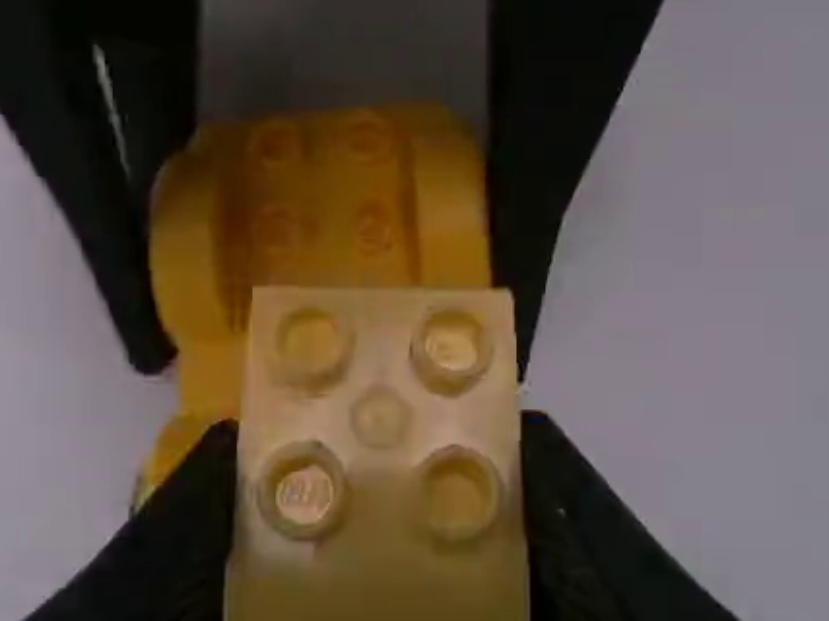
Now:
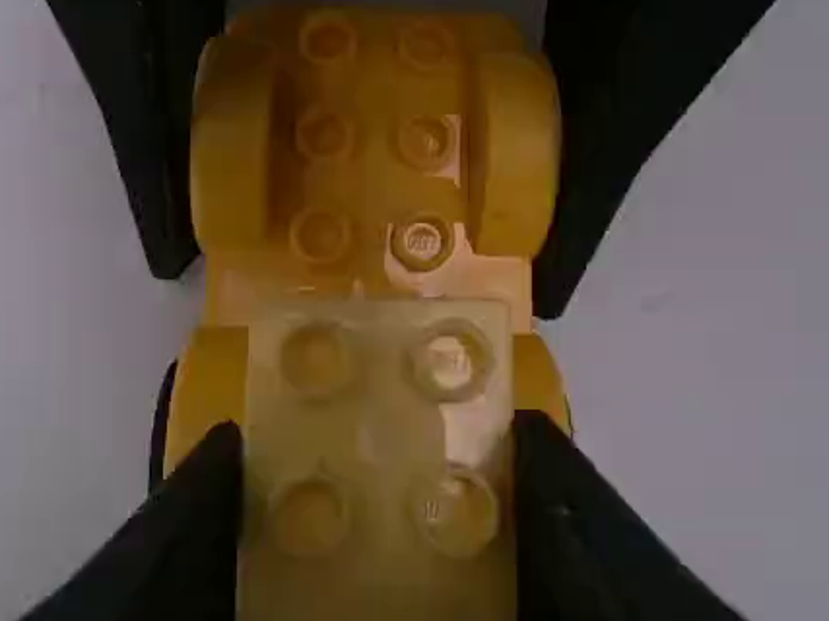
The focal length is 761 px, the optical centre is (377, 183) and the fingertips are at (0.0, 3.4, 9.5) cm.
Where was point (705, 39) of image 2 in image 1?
[587, 93]
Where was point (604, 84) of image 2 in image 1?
[506, 147]
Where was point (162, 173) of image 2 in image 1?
[133, 281]
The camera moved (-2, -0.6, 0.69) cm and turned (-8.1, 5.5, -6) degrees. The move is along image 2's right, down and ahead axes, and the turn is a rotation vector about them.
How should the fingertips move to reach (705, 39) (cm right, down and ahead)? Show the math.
In image 1: (587, 93)
Lens distortion: small
With the camera's turn undone = (587, 93) rotated by (8.1, -5.5, 6) degrees = (528, 4)
Shift in x = 528 − 705 = -177 px
Pixels from centre = 528 − 377 = 151 px
Depth = (focal length × move right − pixels from centre × move ahead) / shift = (761 × (-2) − 151 × 0.69) / (-177) = (-1522 − 104.19) / (-177) = -1626.19 / (-177) = 9.2 cm
Right of the camera = (x − centre x) × depth / focal length = (705 − 377) × 9.2 / 761 = 4.0 cm
Down from the camera = (y − centre y) × depth / focal length = (39 − 183) × 9.2 / 761 = -1.7 cm
Offset = (right, down, depth) − fingertips = (4.0, -1.7, 9.2) − (0.0, 3.4, 9.5) = (4.0, -5.1, -0.3) cm
If I closed now, would that point be between the fingertips? no
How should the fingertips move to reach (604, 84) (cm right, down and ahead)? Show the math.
In image 1: (506, 147)
Lens distortion: small
With the camera's turn undone = (506, 147) rotated by (8.1, -5.5, 6) degrees = (442, 49)
Shift in x = 442 − 604 = -162 px
Pixels from centre = 442 − 377 = 65 px
Depth = (focal length × move right − pixels from centre × move ahead) / shift = (761 × (-2) − 65 × 0.69) / (-162) = (-1522 − 44.85) / (-162) = -1566.85 / (-162) = 9.7 cm
Right of the camera = (x − centre x) × depth / focal length = (604 − 377) × 9.7 / 761 = 2.9 cm
Down from the camera = (y − centre y) × depth / focal length = (84 − 183) × 9.7 / 761 = -1.3 cm
Offset = (right, down, depth) − fingertips = (2.9, -1.3, 9.7) − (0.0, 3.4, 9.5) = (2.9, -4.7, 0.2) cm
If I closed now, would that point be between the fingertips? no
